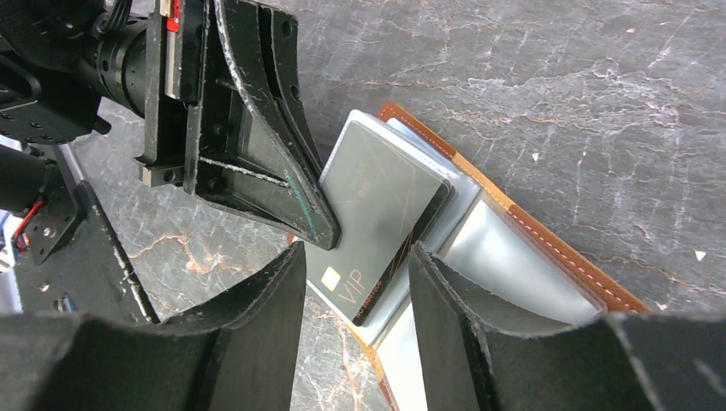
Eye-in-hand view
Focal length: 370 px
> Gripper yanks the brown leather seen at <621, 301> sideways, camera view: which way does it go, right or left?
left
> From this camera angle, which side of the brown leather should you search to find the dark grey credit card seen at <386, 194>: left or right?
left
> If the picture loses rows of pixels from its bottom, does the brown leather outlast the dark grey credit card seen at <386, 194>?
no
